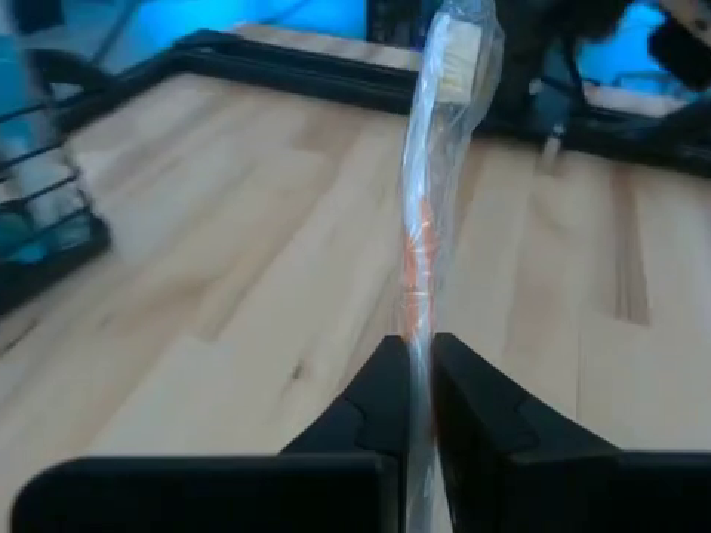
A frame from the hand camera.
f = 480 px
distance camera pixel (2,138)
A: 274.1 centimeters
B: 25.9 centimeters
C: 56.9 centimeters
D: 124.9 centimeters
B: 25.9 centimeters
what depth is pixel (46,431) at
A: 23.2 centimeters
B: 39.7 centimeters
A: 23.2 centimeters
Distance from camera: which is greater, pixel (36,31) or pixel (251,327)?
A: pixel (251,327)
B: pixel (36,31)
B: pixel (36,31)
